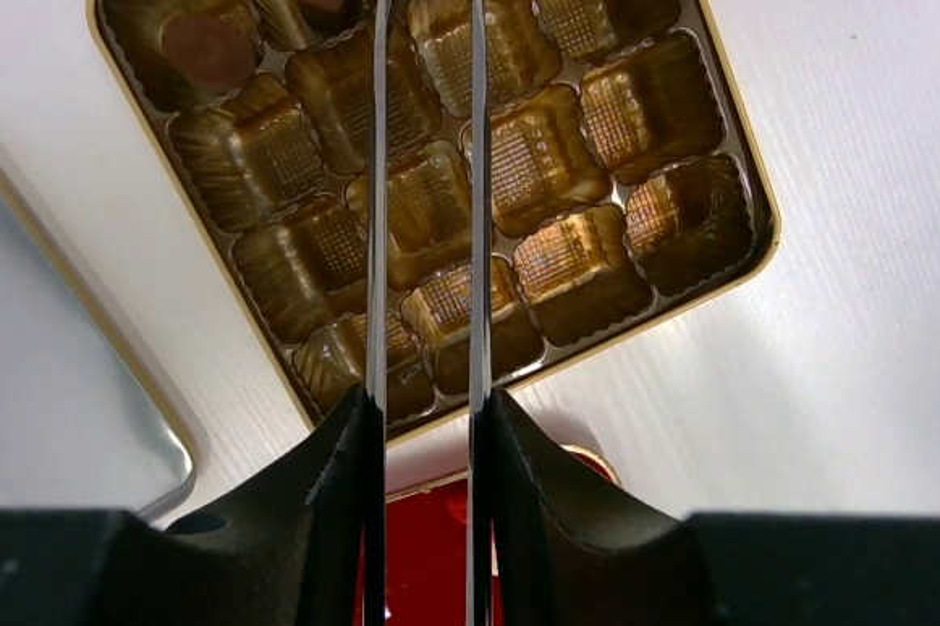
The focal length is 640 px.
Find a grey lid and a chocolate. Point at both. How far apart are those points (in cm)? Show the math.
Grey lid: at (39, 419), depth ≈ 27.7 cm
Chocolate: at (201, 44), depth ≈ 22.0 cm
Gap across the image ≈ 16.8 cm
Depth gap = 27.7 - 22.0 = 5.7 cm
Straight-line distance = √(gap across the image² + depth gap²) = √(16.8² + 5.7²) = 17.7 cm
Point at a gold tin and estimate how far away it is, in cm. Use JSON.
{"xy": [625, 266], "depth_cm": 25.0}
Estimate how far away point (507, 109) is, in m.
0.241
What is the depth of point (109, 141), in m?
0.254
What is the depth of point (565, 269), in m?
0.265
